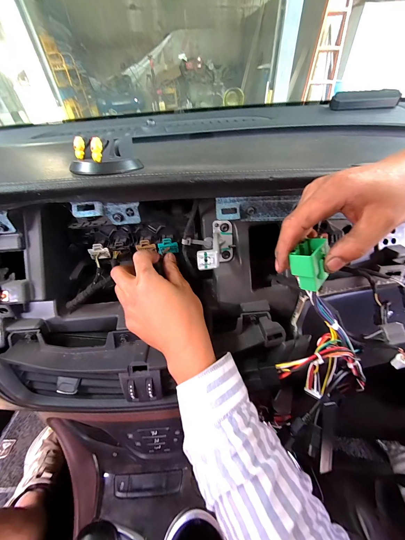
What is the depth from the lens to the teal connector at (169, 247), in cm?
32.5
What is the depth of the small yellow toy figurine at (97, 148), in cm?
23.1
